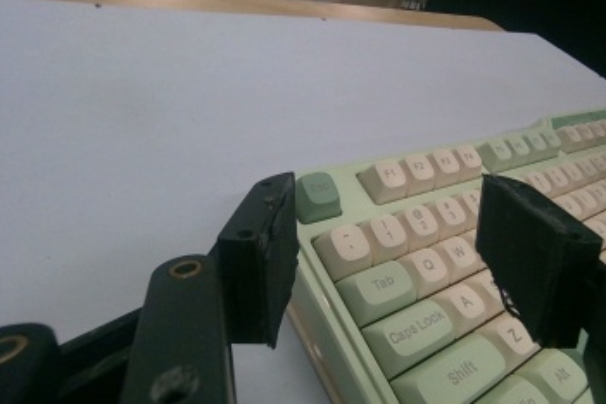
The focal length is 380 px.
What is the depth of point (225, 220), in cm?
17.6
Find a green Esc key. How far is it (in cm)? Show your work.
Location: (318, 197)
Opposite edges: (310, 175), (321, 217)
Apparent size = sqrt((321 - 310)^2 + (217 - 175)^2) = 43 px
True size ≈ 1.8 cm
Distance = focal length * true size / apparent size = 380 * 1.8 / 43 = 15.9 cm
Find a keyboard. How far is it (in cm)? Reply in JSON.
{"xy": [413, 337], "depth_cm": 12.6}
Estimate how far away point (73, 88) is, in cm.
20.9
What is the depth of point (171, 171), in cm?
18.8
